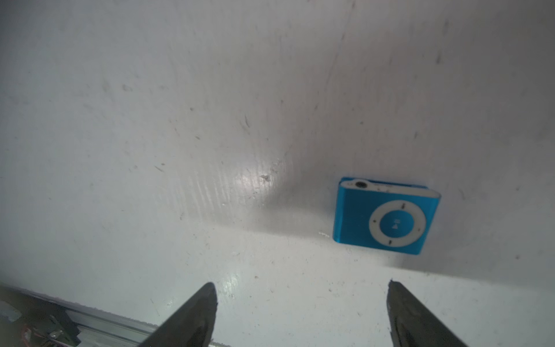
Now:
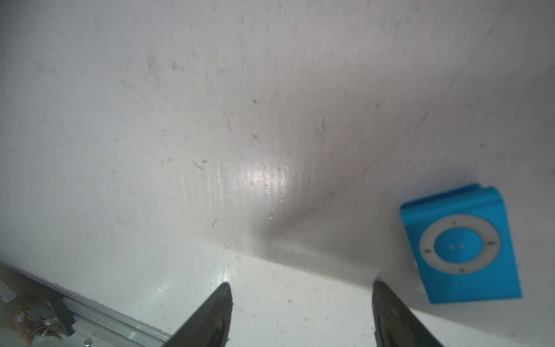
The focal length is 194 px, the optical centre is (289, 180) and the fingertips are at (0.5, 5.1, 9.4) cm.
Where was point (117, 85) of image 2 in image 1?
[81, 109]
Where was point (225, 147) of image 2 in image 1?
[177, 150]
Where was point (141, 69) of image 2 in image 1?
[98, 93]
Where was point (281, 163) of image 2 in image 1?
[222, 157]
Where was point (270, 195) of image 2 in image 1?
[220, 186]
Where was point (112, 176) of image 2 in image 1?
[90, 188]
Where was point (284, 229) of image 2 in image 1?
[237, 214]
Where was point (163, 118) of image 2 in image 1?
[123, 132]
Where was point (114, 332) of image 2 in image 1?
[118, 336]
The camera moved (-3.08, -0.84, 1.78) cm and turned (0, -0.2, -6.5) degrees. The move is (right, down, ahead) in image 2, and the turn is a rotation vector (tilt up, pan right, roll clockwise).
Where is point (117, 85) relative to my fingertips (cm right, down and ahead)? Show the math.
Match in image 1: (81, 109)
Lens distortion: small
With the camera's turn undone = (81, 109) rotated by (0, 0.2, 6.5) degrees = (92, 86)
Parallax in x = 92 - 117 = -25 px
Pixels from centre = 92 - 289 = -197 px
Depth = (focal length · move right - pixels from centre · move ahead) / parallax = (194 · (-3.08) - (-197) · 1.78) / (-25) = (-597.52 - (-350.66)) / (-25) = -246.86 / (-25) = 9.9 cm
Right of the camera ≈ -8.8 cm
Down from the camera ≈ -4.5 cm
Offset = (right, down, depth) - fingertips = (-8.8, -4.5, 9.9) - (0.5, 5.1, 9.4) = (-9.3, -9.6, 0.5) cm
If I closed now, would that point be between the fingertips? no
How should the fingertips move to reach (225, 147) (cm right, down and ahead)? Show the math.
Match in image 1: (177, 150)
Lens distortion: small
With the camera's turn undone = (177, 150) rotated by (0, 0.2, 6.5) degrees = (182, 138)
Parallax in x = 182 - 225 = -43 px
Pixels from centre = 182 - 289 = -107 px
Depth = (focal length · move right - pixels from centre · move ahead) / parallax = (194 · (-3.08) - (-107) · 1.78) / (-43) = (-597.52 - (-190.46)) / (-43) = -407.06 / (-43) = 9.5 cm
Right of the camera = (x - centre x) · depth / focal length = (225 - 289) · 9.5 / 194 = -3.1 cm
Down from the camera = (y - centre y) · depth / focal length = (147 - 180) · 9.5 / 194 = -1.6 cm
Offset = (right, down, depth) - fingertips = (-3.1, -1.6, 9.5) - (0.5, 5.1, 9.4) = (-3.6, -6.7, 0.1) cm
If I closed now, would that point be between the fingertips? no
